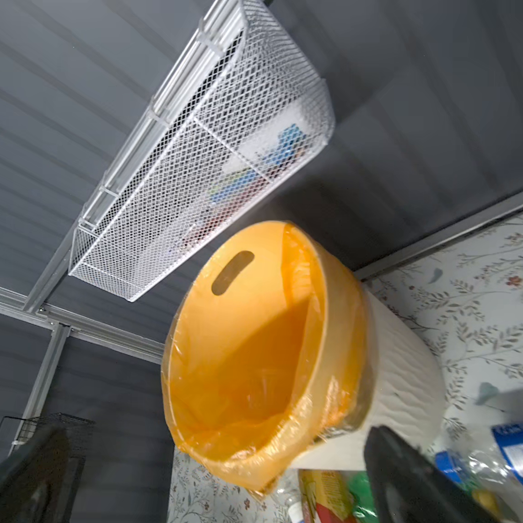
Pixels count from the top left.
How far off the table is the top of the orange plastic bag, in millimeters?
301 millimetres
